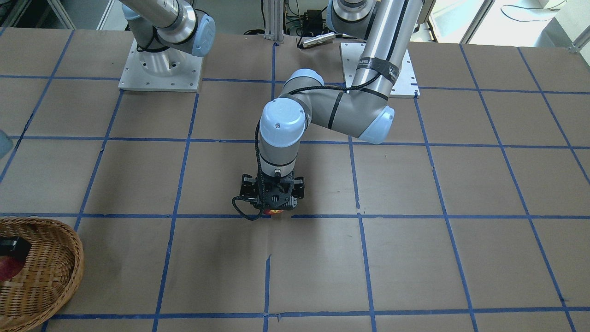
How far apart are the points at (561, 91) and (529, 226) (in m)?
0.597
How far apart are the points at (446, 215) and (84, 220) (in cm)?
95.5
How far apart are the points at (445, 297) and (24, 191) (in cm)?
111.6
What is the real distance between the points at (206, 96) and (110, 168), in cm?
35.7
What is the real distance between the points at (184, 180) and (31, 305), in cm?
42.4
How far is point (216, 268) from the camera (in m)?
0.781
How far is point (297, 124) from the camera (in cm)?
52.9
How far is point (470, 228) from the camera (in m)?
0.863
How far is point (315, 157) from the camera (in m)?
0.948
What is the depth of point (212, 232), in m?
0.827
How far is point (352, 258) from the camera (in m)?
0.805
